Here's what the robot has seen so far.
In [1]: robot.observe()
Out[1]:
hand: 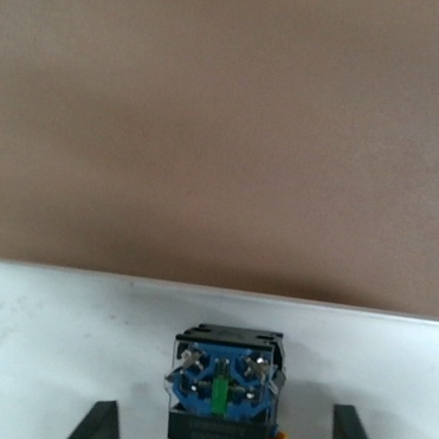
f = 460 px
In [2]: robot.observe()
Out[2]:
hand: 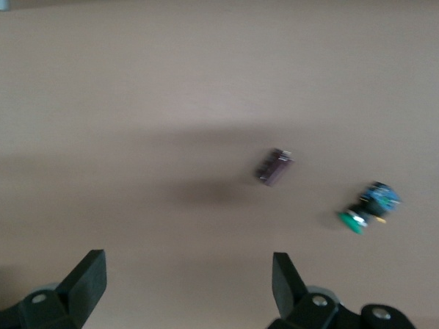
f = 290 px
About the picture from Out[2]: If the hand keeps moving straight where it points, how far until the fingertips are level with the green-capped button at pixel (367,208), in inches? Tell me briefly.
9 in from the fingertips.
